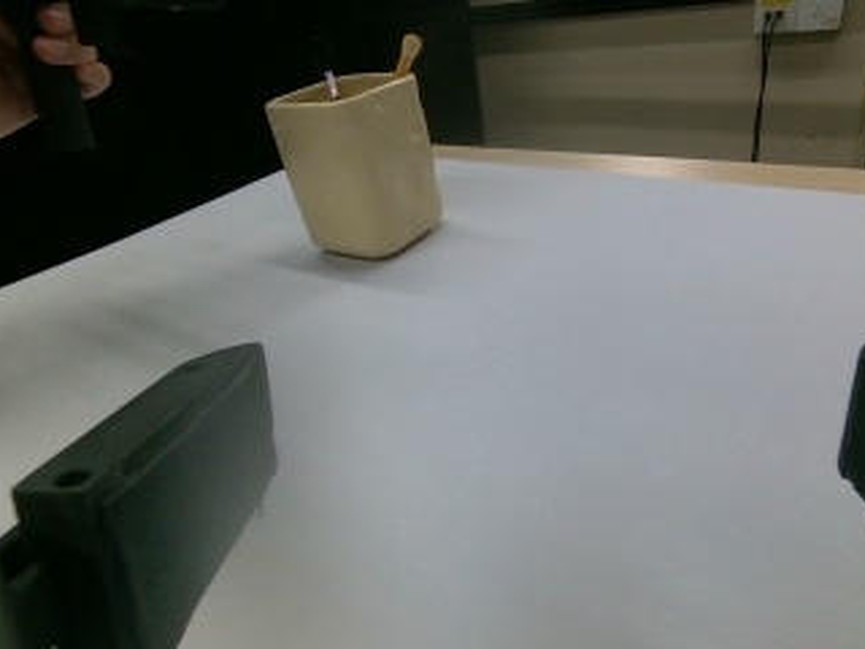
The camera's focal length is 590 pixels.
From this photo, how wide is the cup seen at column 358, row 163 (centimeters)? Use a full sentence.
The width of the cup seen at column 358, row 163 is 9.8 cm.
